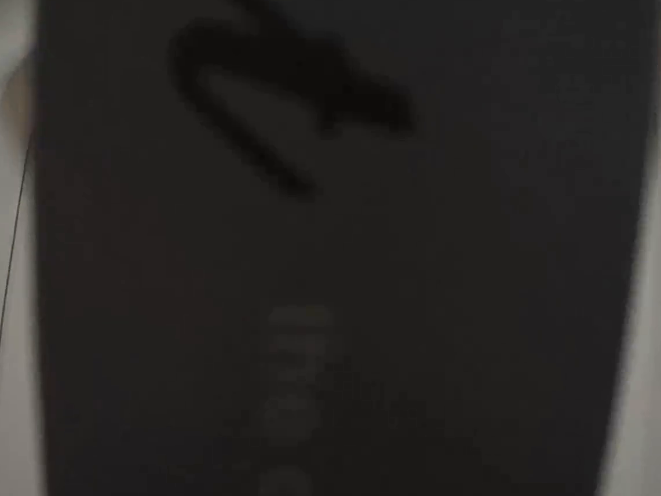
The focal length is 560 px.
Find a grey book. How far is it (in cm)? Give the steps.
Location: (351, 214)
Edge pixels: (36, 296), (628, 309)
Size in the image = √((628 − 36)² + (309 − 296)²) = 592 px
Real size ≈ 5.7 cm
Depth = focal length × real size / size in the image = 560 × 5.7 / 592 = 5.4 cm
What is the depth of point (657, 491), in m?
1.14
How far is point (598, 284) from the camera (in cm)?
5.2
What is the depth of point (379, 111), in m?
0.05
